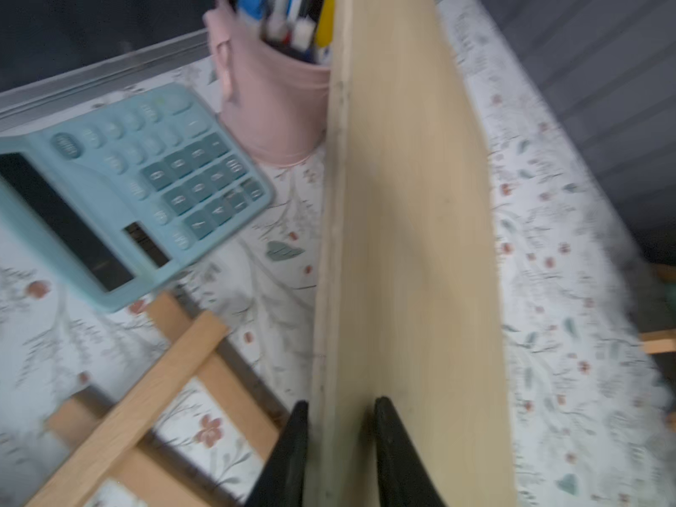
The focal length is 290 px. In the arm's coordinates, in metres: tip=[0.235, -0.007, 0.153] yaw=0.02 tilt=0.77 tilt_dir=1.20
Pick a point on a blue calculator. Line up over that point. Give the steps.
Blue calculator: pixel (110, 193)
Going straight down, the gripper lands at: (340, 414)
Offset right in the picture ≈ -0.118 m
Offset up in the picture ≈ 0.108 m
Picture right, in the arm's axes = (cos(yaw), sin(yaw)) = (cos(0.02), sin(0.02)) = (1.000, 0.020)
Picture up, in the arm's axes = (-sin(yaw), cos(yaw)) = (-0.020, 1.000)
Move = offset right · picture right + offset up · picture up = -0.118 · (1.000, 0.020) + 0.108 · (-0.020, 1.000) = (-0.120, 0.106) m
Goal = tip + move = (0.235, -0.007) + (-0.120, 0.106) = (0.115, 0.099) m
Distance to move = √((-0.120)² + 0.106²) = 0.160 m
Lined up before moving (within 0.02 m)? 0.160 ≥ 0.02, so no
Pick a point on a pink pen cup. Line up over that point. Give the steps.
Pink pen cup: pixel (273, 110)
Going straight down, the gripper lands at: (340, 414)
Offset right in the picture ≈ -0.020 m
Offset up in the picture ≈ 0.159 m
Picture right, in the arm's axes = (cos(yaw), sin(yaw)) = (cos(0.02), sin(0.02)) = (1.000, 0.020)
Picture up, in the arm's axes = (-sin(yaw), cos(yaw)) = (-0.020, 1.000)
Move = offset right · picture right + offset up · picture up = -0.020 · (1.000, 0.020) + 0.159 · (-0.020, 1.000) = (-0.023, 0.159) m
Goal = tip + move = (0.235, -0.007) + (-0.023, 0.159) = (0.212, 0.152) m
Distance to move = √((-0.023)² + 0.159²) = 0.161 m
Lined up before moving (within 0.02 m)? 0.161 ≥ 0.02, so no
